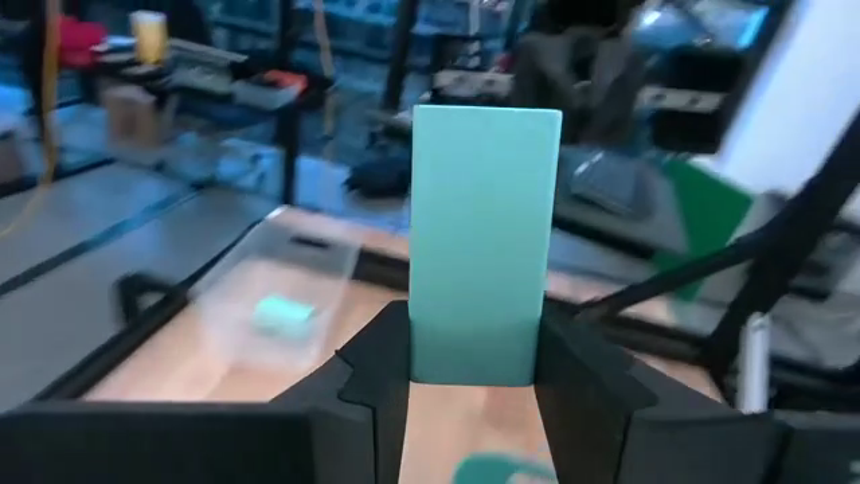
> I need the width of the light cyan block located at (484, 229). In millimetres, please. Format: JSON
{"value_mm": 30}
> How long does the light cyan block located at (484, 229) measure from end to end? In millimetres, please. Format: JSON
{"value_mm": 62}
